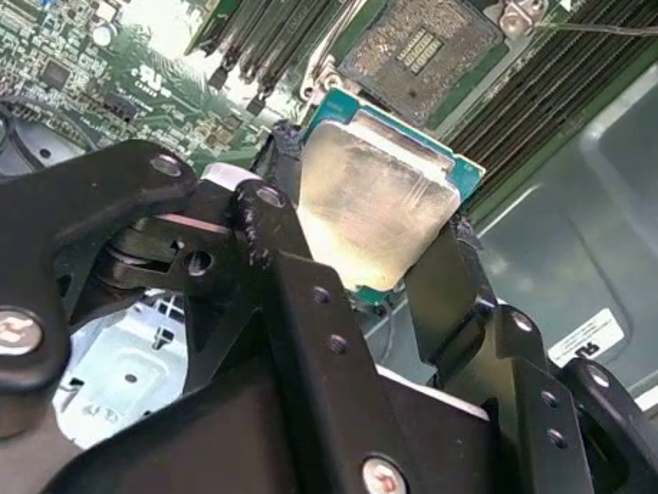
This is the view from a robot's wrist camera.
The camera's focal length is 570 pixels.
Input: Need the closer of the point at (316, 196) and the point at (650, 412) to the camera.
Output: the point at (316, 196)
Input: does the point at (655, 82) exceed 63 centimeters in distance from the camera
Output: nope
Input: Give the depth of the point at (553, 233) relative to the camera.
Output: 26.5 centimeters
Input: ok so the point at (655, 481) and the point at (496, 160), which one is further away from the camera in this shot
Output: the point at (496, 160)
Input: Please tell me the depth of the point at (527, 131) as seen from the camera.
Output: 28.1 centimeters
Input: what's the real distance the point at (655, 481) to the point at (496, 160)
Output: 21.8 centimeters
